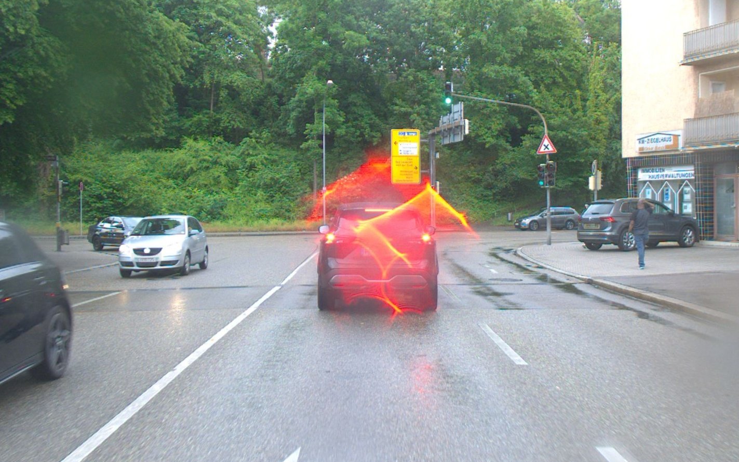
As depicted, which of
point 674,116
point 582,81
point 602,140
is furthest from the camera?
point 582,81

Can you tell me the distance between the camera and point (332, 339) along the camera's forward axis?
32.1 ft

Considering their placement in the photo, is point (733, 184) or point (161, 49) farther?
point (733, 184)

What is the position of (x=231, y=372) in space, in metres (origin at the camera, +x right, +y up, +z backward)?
(-1.29, -1.27, -7.96)

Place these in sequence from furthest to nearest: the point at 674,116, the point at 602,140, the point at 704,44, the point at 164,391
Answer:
the point at 602,140 → the point at 674,116 → the point at 704,44 → the point at 164,391

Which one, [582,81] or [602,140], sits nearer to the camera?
[602,140]

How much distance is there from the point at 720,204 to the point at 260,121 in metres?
49.3

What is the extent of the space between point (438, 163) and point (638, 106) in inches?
1329

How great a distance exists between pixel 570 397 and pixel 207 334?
4.98m

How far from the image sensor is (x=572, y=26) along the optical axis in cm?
6847

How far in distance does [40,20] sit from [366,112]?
37947 mm

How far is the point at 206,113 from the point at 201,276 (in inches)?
1971

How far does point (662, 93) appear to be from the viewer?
101ft

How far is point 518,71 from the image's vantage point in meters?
64.1

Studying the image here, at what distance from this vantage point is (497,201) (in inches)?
2559

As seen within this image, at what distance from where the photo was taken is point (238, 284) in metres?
17.5

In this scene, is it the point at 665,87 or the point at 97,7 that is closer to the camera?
the point at 97,7

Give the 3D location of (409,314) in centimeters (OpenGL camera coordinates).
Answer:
(58, -114, -1210)

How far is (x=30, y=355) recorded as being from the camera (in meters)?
7.14

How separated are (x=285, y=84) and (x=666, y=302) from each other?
175 feet

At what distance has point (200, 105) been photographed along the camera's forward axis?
69.3 metres

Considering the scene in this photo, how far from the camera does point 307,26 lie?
58.0m

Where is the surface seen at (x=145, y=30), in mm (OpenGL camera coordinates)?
(-6636, 5648, -24821)
